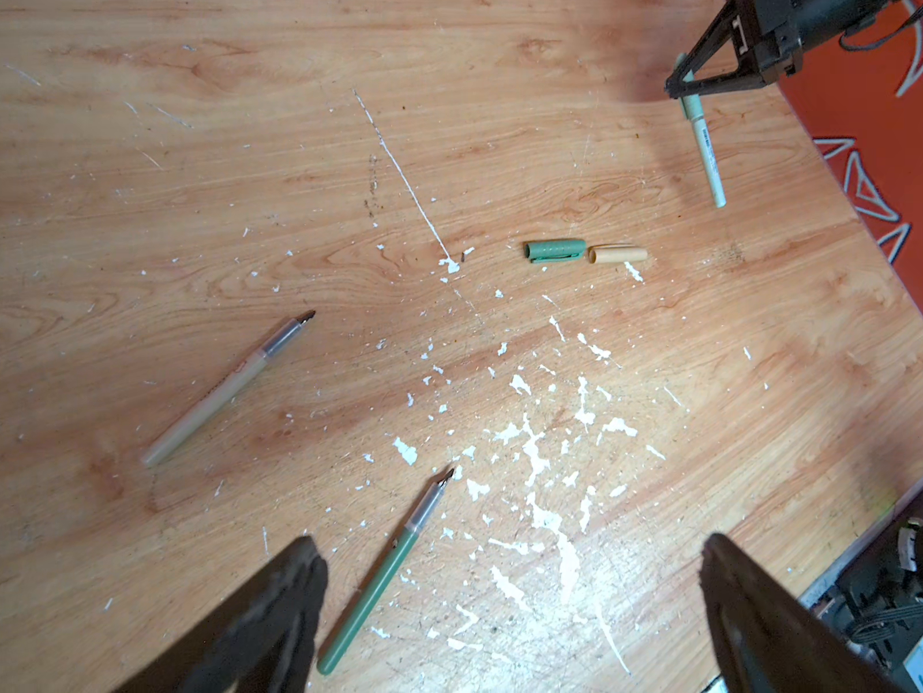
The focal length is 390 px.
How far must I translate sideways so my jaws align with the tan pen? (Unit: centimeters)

Left: 17.4 centimeters

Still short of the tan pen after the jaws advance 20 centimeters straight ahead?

No

